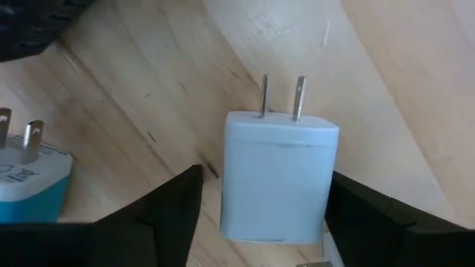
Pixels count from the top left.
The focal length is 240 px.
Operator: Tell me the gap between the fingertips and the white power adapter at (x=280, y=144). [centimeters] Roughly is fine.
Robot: roughly 4cm
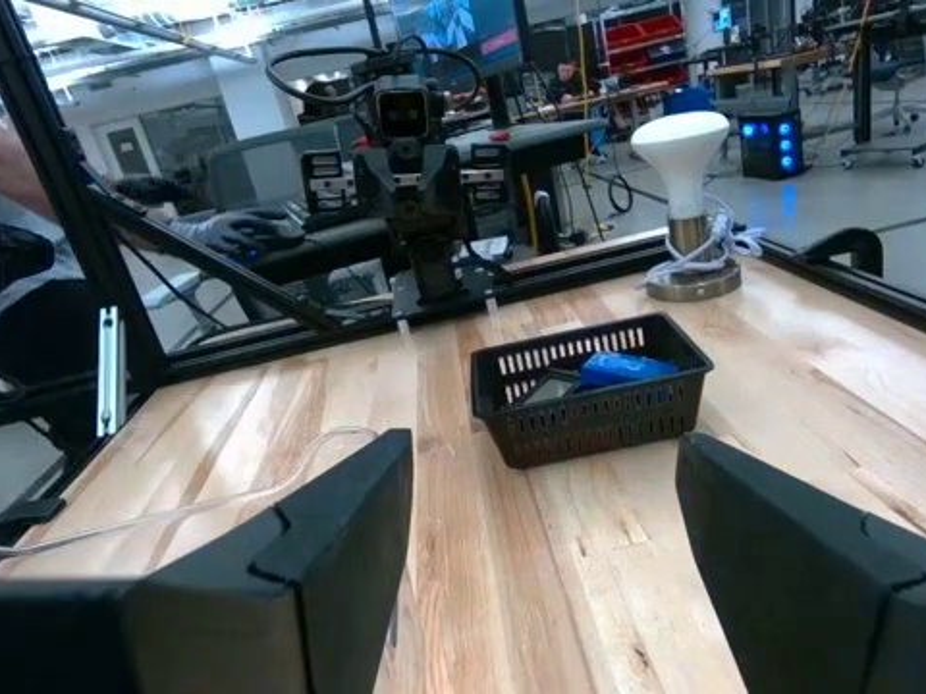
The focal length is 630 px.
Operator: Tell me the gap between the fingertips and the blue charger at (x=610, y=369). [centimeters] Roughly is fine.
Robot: roughly 34cm
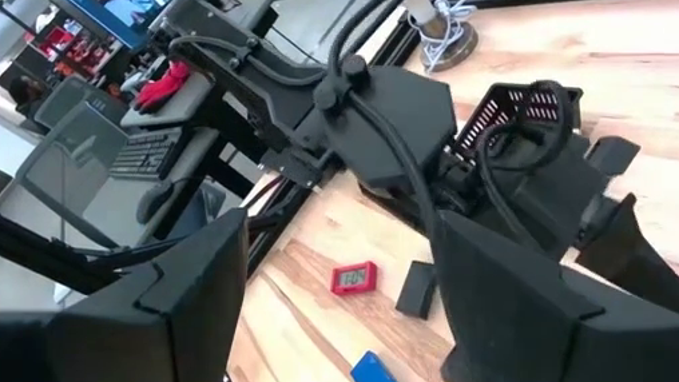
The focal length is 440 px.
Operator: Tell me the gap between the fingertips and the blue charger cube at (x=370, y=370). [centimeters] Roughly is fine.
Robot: roughly 43cm
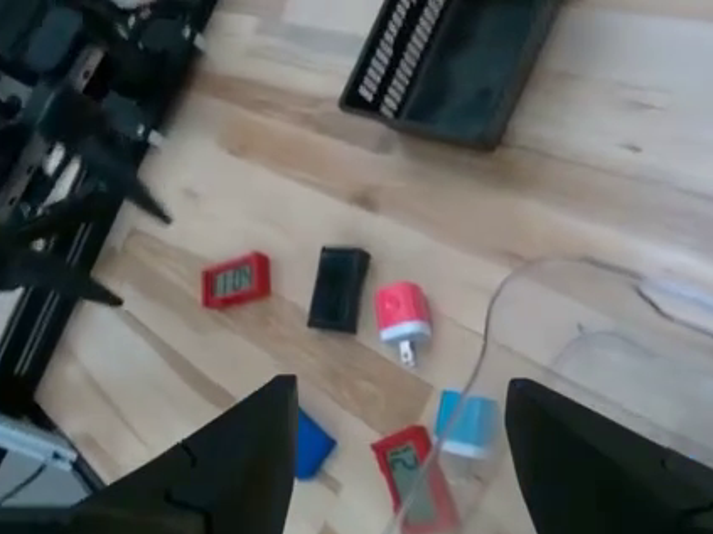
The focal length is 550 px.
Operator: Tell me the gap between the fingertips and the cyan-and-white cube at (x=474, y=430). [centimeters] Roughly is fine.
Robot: roughly 21cm
